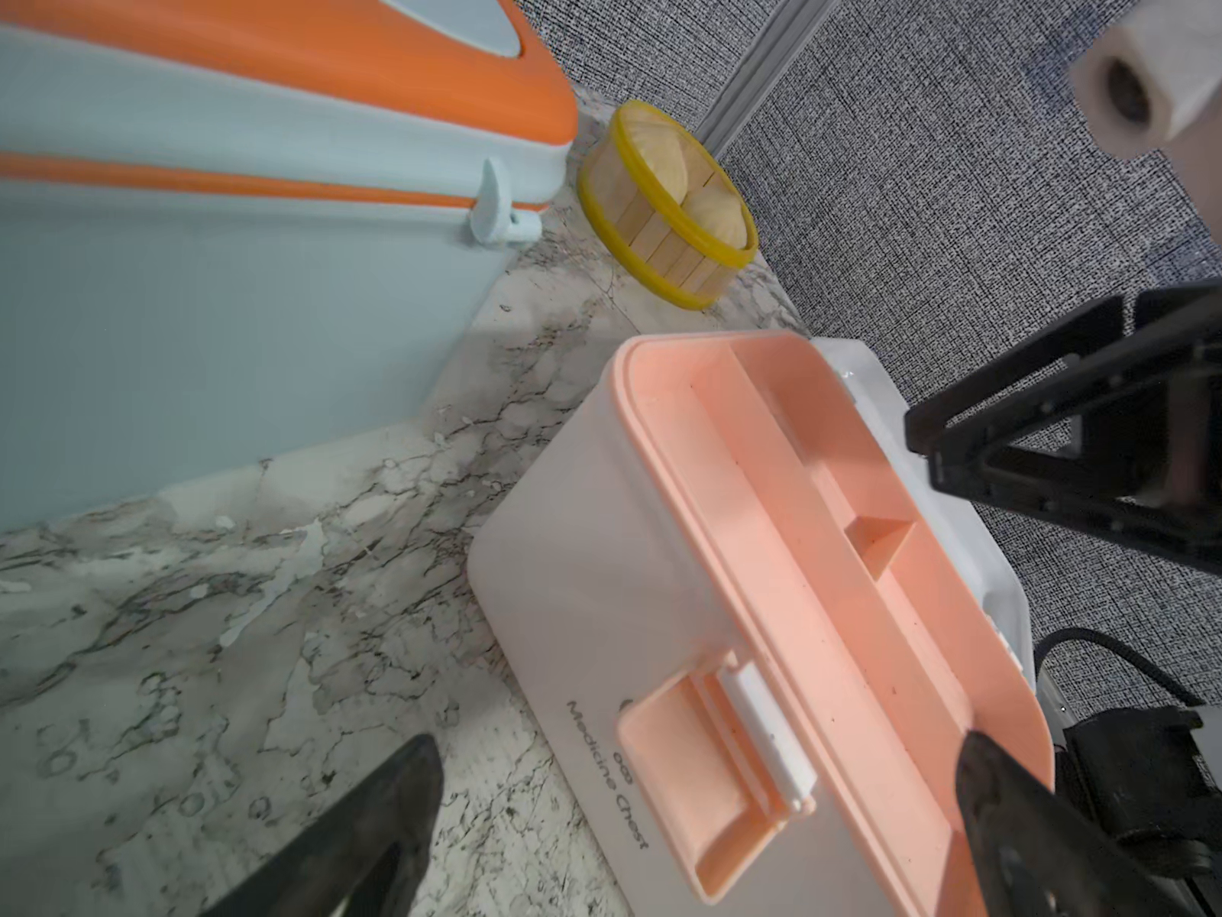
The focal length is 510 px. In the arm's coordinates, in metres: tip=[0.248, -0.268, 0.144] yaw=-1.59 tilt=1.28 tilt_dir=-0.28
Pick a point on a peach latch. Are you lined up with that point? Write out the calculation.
Peach latch: pixel (701, 763)
Going straight down, the gripper lands at: (432, 839)
Offset right in the picture ~ 0.020 m
Offset up in the picture ~ 0.004 m
Picture right, in the arm's axes = (cos(yaw), sin(yaw)) = (cos(-1.59), sin(-1.59)) = (-0.019, -1.000)
Picture up, in the arm's axes = (-sin(yaw), cos(yaw)) = (1.000, -0.019)
Move = offset right * picture right + offset up * picture up = 0.020 * (-0.019, -1.000) + 0.004 * (1.000, -0.019) = (0.004, -0.020) m
Goal = tip + move = (0.248, -0.268) + (0.004, -0.020) = (0.252, -0.288) m
Length of the move = sqrt(0.004**2 + (-0.020)**2) = 0.02040 m
Lined up (within 0.02 m)? 0.02040 >= 0.02, so no
